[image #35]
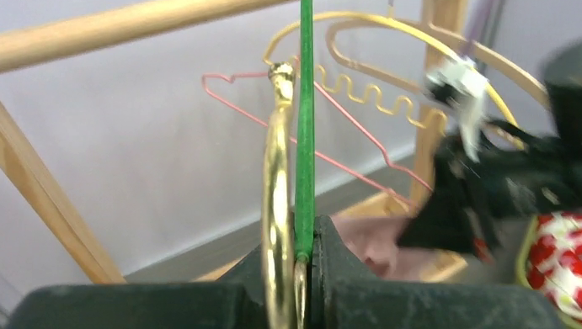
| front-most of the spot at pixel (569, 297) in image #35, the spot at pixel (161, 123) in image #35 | the spot at pixel (569, 297) in image #35 |
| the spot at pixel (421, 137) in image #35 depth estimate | 61.5 cm |
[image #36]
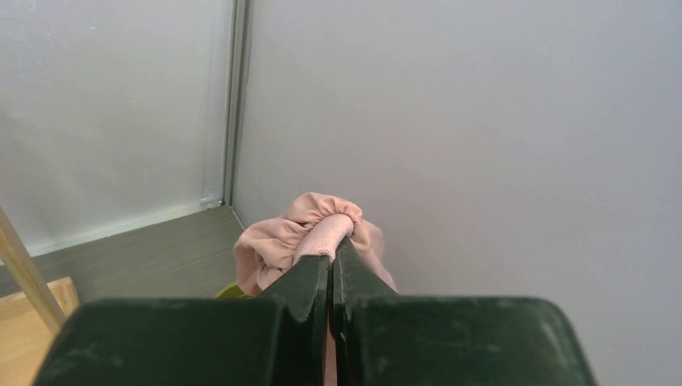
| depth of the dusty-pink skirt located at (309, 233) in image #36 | 14.3 cm |
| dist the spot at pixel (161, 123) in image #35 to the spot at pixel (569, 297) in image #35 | 70.0 cm |
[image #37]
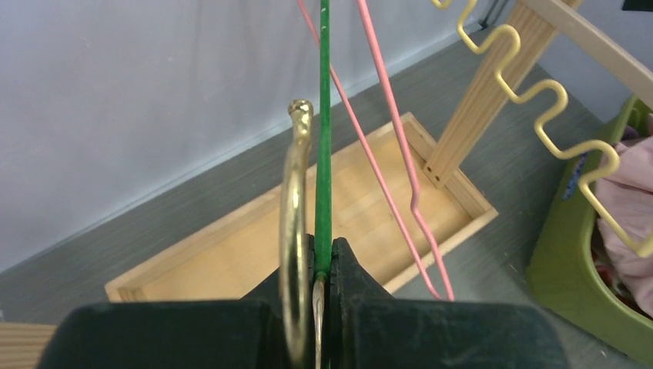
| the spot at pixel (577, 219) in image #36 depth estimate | 30.6 cm |
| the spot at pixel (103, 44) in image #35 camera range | 32.1 cm |
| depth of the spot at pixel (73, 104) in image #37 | 38.6 cm |
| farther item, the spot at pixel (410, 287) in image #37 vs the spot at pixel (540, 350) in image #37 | the spot at pixel (410, 287) in image #37 |
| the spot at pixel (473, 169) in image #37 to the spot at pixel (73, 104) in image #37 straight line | 62.7 cm |
